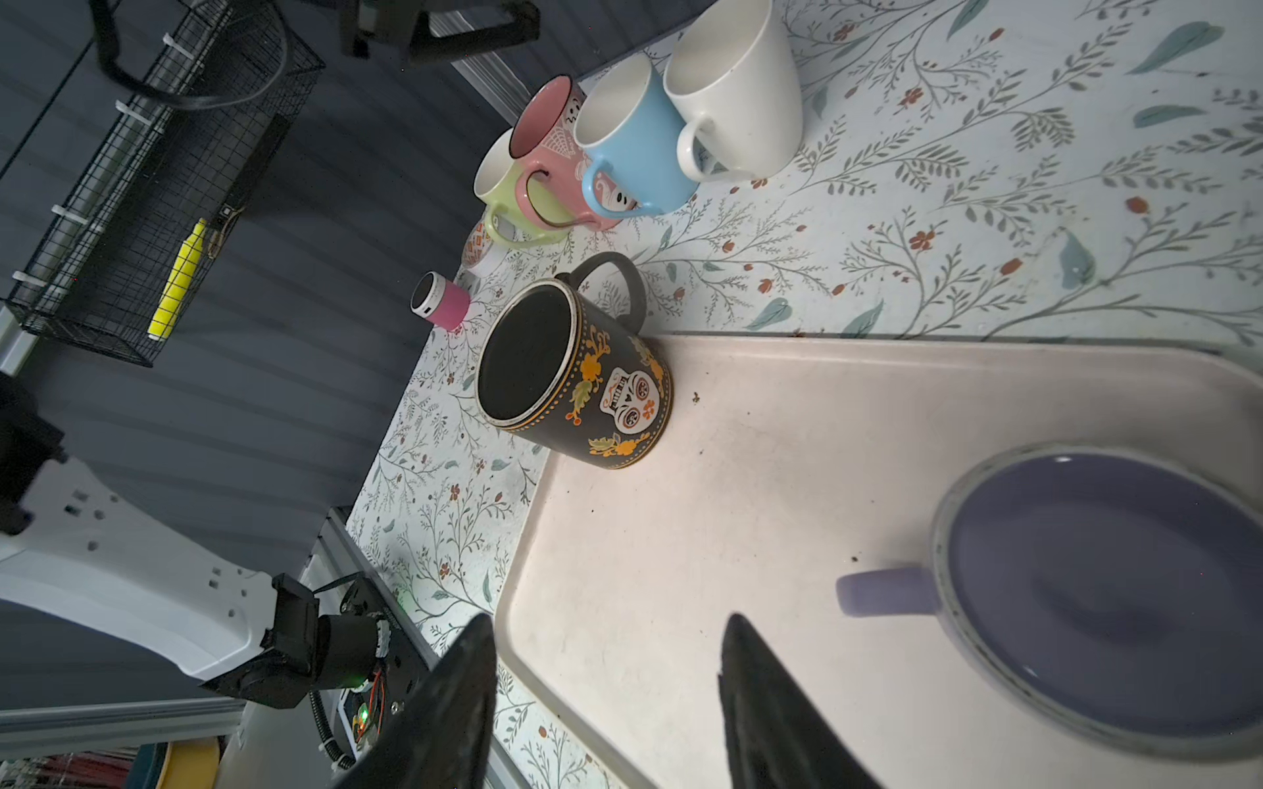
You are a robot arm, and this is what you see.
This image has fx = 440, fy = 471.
is a 0.26 m opening between the fingers too small for the dark mug located at <572, 379>?
no

The pink mug located at <546, 149> is the goal; which way does the dark mug located at <572, 379> move relative to the camera: farther or closer?
farther

Tell me whether the pink mug located at <546, 149> needs to go down or up in the image to reach the dark mug located at <572, 379>.
down

Measured from the camera's view, what's the offset of the dark mug located at <572, 379> from the blue mug located at <629, 124> in left/right, up/down and forward/back?
0.038 m to the left; 0.186 m down; 0.076 m back

